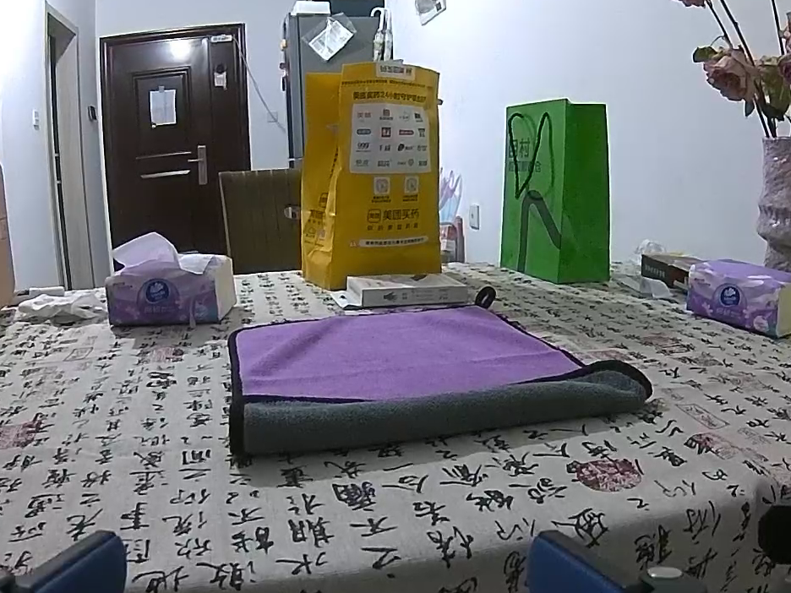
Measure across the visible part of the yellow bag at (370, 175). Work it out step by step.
True span ≈ 19.2 cm
Edge pixels: (302, 176), (438, 175)
Span in pixels = √((438 − 302)² + (176 − 175)²) = 136 px
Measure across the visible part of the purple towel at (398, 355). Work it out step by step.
True span ≈ 27.4 cm
Edge pixels: (240, 368), (545, 343)
Span in pixels = √((545 − 240)² + (368 − 343)²) = 306 px
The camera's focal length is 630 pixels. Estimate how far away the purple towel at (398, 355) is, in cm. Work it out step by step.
Depth = focal length × true span ÷ span in pixels = 630 × 27.4 ÷ 306 = 56.4 cm
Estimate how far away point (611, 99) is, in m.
1.268
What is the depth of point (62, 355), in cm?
60.5
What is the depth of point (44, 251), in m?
3.292
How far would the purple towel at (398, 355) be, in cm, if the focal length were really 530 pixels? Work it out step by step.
Depth = focal length × true span ÷ span in pixels = 530 × 27.4 ÷ 306 = 47.5 cm
